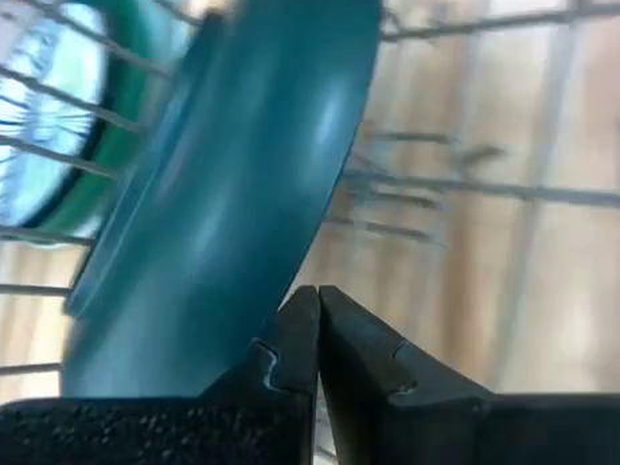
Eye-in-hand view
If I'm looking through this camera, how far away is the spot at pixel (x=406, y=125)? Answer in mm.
227 mm
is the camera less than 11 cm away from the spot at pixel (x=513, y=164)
nope
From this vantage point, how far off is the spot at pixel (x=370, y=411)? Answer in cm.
6.5 cm
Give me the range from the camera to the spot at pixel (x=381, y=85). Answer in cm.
24.1 cm
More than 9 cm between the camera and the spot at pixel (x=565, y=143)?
yep
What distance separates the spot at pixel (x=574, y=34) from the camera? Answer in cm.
19.4 cm
